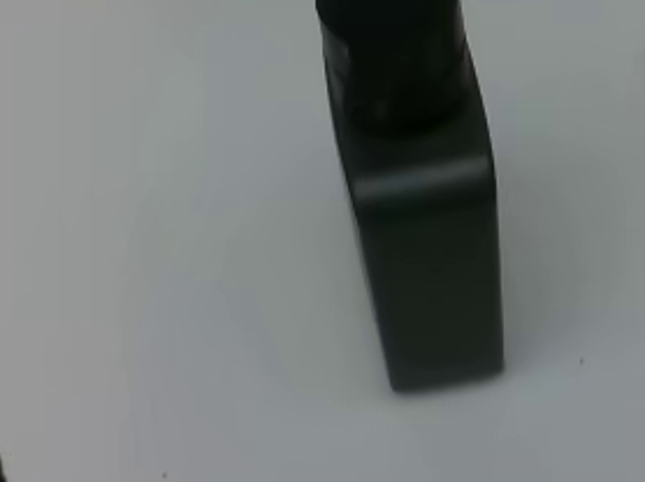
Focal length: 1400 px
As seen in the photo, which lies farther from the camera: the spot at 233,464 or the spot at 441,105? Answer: The spot at 233,464
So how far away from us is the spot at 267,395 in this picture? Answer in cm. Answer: Around 41.5 cm
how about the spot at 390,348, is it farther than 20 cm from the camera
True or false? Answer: True
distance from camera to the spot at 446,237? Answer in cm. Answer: Around 33.2 cm
